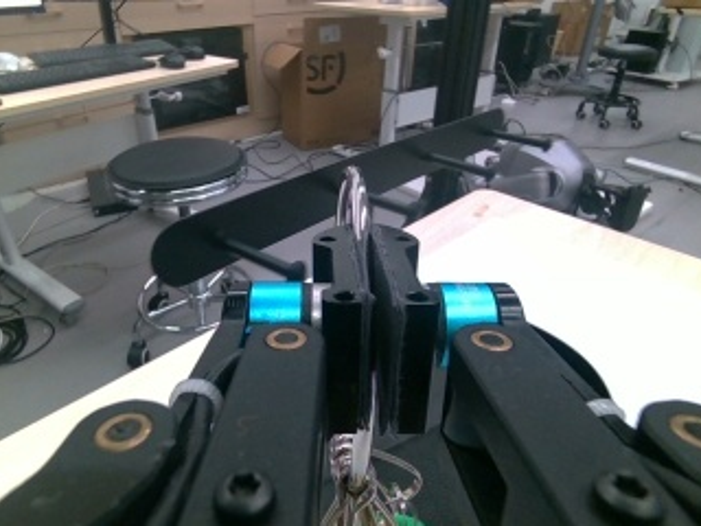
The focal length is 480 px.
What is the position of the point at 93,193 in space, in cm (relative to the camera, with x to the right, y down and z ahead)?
(-110.3, -29.5, 196.2)

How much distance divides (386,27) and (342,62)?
269 mm

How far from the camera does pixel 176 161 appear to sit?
41.44 inches

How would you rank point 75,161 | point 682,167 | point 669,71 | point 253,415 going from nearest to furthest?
point 253,415
point 75,161
point 682,167
point 669,71

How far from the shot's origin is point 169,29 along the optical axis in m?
2.171

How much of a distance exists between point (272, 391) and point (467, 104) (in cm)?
136.6

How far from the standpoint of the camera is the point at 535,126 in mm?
3004

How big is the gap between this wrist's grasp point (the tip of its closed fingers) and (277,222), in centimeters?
8.6

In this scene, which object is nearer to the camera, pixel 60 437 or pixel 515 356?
pixel 515 356

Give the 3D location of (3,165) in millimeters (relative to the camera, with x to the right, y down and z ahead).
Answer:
(-1062, -298, 1378)

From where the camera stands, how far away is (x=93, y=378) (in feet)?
3.898

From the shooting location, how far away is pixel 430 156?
25.4 cm

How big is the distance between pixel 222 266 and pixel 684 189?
104.59 inches

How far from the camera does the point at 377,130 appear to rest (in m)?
2.711

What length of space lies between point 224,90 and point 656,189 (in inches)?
87.38

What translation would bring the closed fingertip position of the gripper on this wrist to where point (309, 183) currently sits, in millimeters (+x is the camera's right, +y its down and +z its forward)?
(-19, -41, 85)

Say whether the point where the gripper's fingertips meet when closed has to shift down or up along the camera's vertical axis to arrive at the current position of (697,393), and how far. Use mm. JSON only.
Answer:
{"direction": "down", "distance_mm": 90}

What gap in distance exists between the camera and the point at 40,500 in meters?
0.046

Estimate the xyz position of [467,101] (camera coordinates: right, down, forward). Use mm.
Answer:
(315, -436, 1309)

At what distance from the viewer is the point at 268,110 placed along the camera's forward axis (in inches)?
106.97

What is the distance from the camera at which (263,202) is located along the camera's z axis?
0.182m

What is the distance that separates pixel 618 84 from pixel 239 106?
7.964ft

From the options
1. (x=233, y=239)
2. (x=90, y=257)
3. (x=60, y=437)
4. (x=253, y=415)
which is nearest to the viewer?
(x=253, y=415)

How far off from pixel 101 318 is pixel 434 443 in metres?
1.334

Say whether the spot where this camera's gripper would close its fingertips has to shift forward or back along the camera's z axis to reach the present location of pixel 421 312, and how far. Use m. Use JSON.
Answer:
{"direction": "back", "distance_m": 0.031}

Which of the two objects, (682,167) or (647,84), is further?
(647,84)

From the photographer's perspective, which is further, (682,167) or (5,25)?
(682,167)
